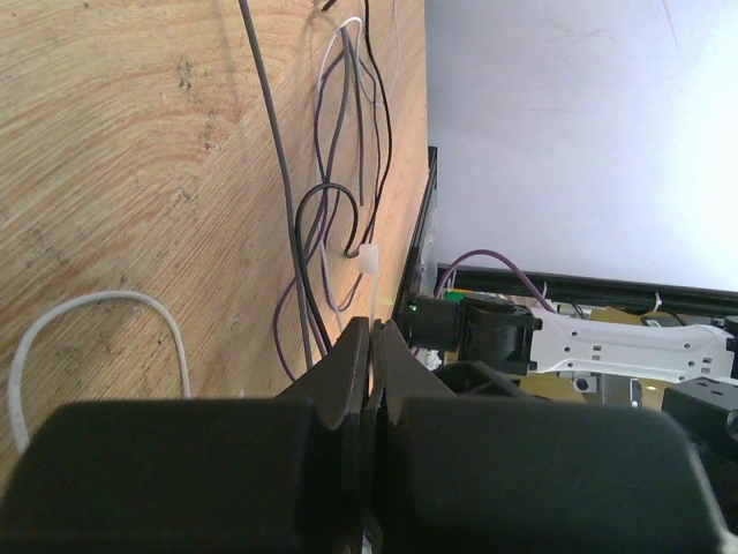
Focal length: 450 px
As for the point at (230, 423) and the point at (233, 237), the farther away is the point at (233, 237).
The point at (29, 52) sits 9.1 cm from the camera.
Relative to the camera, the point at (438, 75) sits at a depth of 64.1 cm.
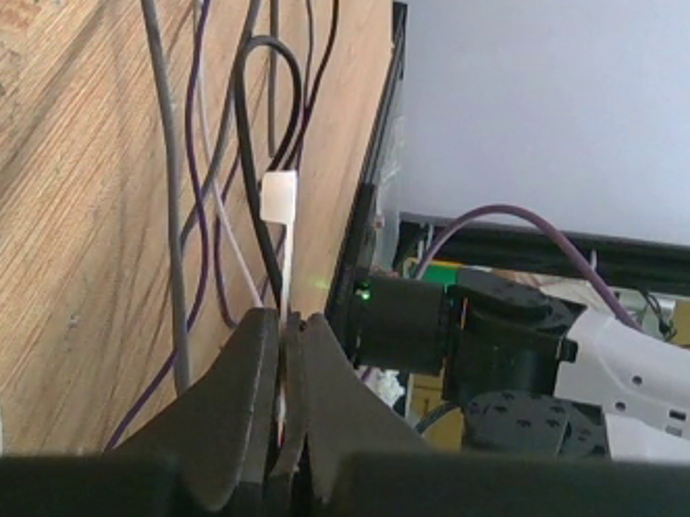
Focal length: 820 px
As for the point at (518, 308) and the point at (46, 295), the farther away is the point at (518, 308).
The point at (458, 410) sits 52.4 cm from the camera.
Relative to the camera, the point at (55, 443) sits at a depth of 17.3 cm.
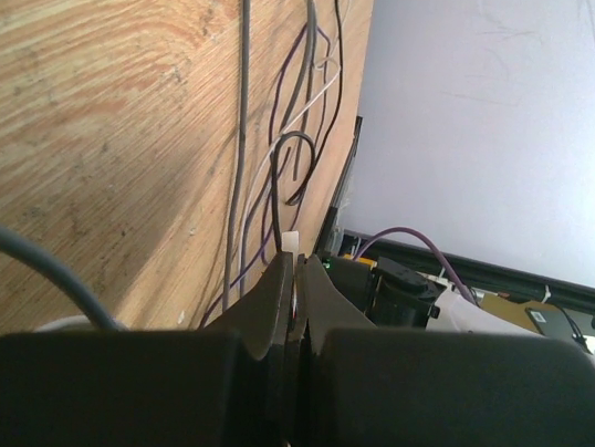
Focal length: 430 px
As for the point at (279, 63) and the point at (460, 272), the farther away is the point at (460, 272).
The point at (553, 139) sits 65.3 cm from the camera.
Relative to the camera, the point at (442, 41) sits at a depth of 60.3 cm.
